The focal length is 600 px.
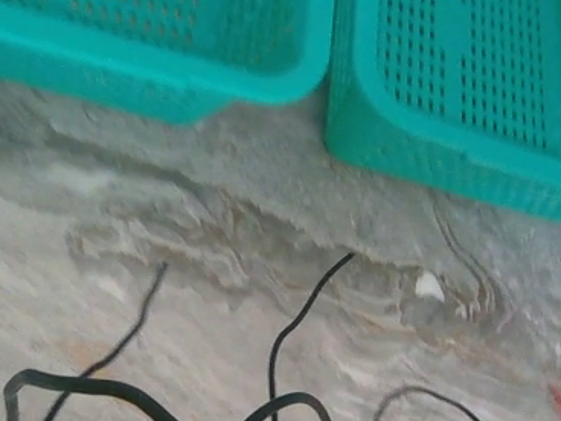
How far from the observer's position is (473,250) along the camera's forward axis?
415 millimetres

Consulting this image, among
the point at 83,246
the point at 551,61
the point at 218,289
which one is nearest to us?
the point at 83,246

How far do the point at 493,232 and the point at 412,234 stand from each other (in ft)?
0.216

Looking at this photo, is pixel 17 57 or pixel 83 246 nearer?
pixel 17 57

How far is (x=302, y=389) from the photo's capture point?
0.334 metres

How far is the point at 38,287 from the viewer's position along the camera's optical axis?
0.297 m

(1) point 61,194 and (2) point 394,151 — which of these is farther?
(2) point 394,151

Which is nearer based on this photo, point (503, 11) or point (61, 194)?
point (61, 194)

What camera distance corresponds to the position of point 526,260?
43.0 cm

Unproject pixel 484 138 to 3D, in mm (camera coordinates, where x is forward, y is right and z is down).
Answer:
(303, 97, -34)

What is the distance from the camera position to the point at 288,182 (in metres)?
0.377

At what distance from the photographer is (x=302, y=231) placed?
36.9 centimetres

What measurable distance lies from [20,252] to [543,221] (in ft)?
1.165

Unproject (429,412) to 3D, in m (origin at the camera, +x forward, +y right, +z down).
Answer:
(0.360, 0.089, 0.121)

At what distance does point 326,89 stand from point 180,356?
0.204 meters

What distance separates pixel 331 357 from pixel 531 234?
0.609ft

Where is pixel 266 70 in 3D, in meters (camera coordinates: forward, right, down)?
(0.303, -0.008, -0.068)

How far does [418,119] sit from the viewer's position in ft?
0.955

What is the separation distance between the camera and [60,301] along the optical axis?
29.9cm

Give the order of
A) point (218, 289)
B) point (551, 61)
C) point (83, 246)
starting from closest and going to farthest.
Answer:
point (83, 246)
point (218, 289)
point (551, 61)

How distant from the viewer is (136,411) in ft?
0.966

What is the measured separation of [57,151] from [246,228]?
0.116 metres

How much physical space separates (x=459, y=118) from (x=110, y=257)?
26.8 centimetres
